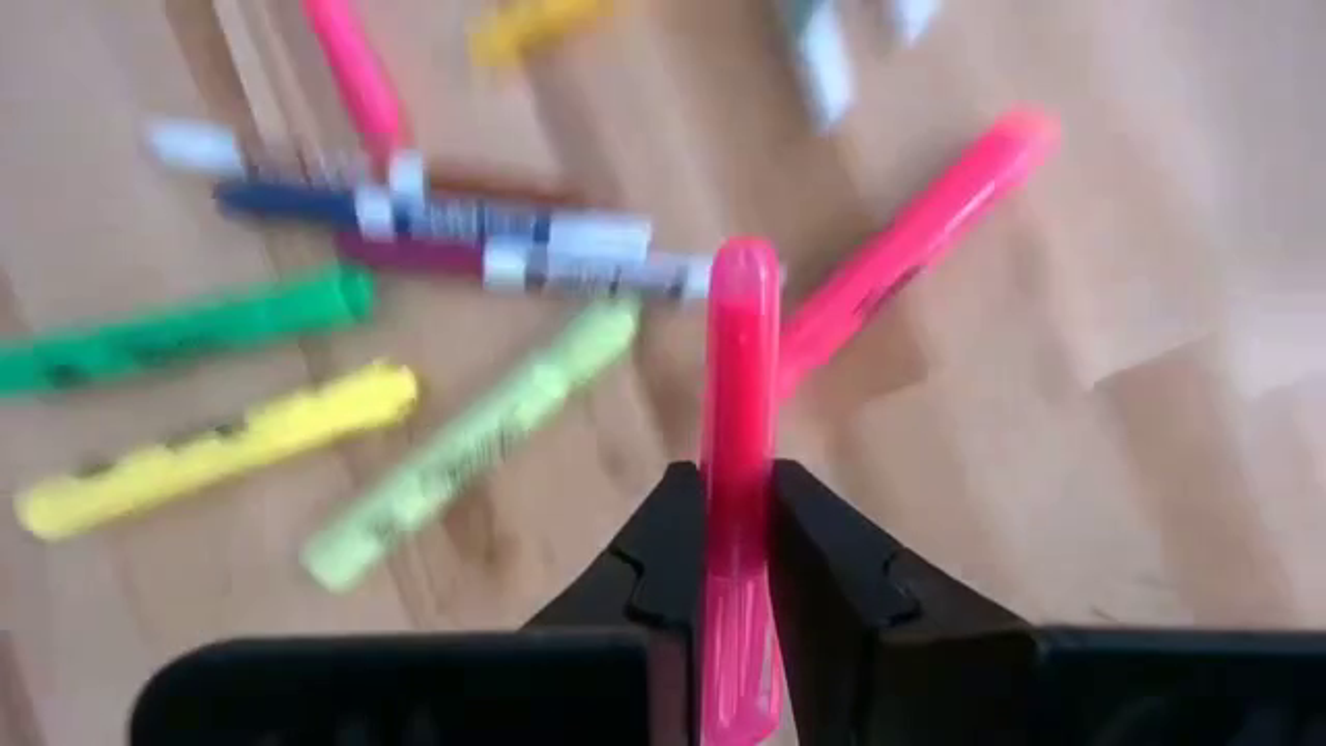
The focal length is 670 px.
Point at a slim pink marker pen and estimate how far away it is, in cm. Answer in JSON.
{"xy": [1001, 158], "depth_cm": 19.1}
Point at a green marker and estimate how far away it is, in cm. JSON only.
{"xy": [477, 438], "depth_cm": 20.3}
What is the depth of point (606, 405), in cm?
20.9
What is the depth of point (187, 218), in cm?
21.5
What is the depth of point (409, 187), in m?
0.205
